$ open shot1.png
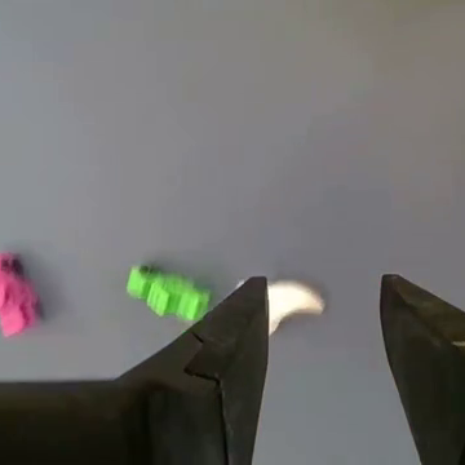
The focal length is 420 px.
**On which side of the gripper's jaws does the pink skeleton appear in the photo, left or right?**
left

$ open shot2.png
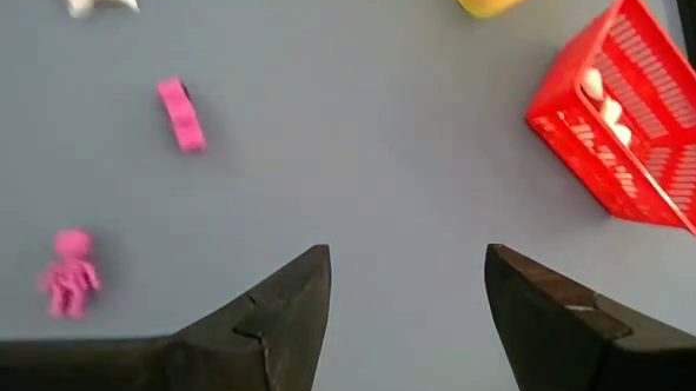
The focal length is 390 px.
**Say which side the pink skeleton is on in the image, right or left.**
left

